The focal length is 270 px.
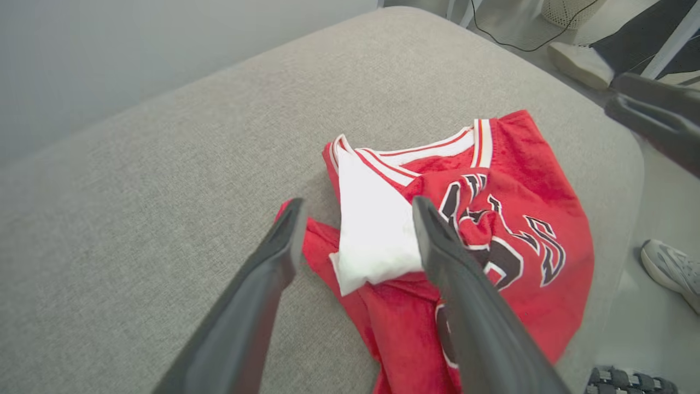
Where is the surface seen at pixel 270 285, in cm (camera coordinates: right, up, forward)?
(-2.1, -2.6, 7.1)

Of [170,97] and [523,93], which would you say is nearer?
[170,97]

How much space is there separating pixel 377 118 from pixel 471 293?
10.02 inches

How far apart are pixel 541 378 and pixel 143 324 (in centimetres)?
21.1

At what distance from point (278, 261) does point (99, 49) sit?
518 mm

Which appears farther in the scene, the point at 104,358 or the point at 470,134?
the point at 470,134

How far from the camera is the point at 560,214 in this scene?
0.229 meters

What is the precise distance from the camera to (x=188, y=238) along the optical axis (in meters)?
0.199

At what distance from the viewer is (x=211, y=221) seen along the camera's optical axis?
0.208 meters

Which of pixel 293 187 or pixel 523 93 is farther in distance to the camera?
pixel 523 93

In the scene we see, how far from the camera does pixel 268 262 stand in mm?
74

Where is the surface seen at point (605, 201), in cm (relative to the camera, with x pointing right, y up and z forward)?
(28.0, -1.4, 28.2)

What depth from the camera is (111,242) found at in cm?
19.1

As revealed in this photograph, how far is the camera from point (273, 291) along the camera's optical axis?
0.072 m

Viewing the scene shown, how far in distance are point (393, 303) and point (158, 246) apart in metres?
0.172

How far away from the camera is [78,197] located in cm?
20.9

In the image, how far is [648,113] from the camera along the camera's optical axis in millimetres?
155
